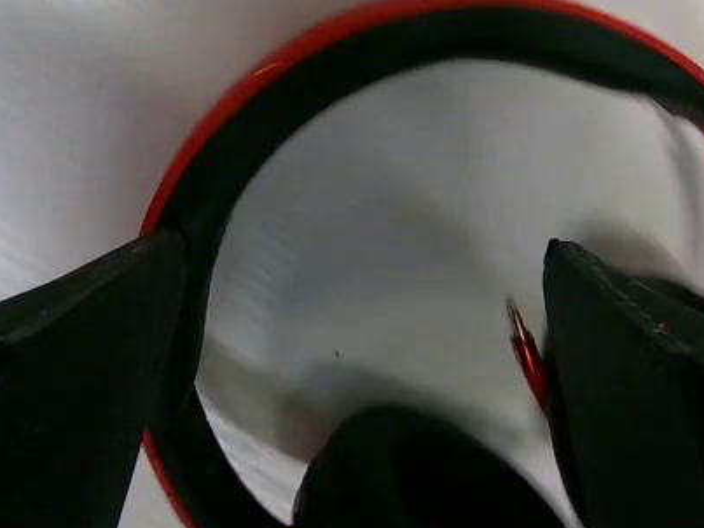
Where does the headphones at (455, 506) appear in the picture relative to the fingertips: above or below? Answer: below
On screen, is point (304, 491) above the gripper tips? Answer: no
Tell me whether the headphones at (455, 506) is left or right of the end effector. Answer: right
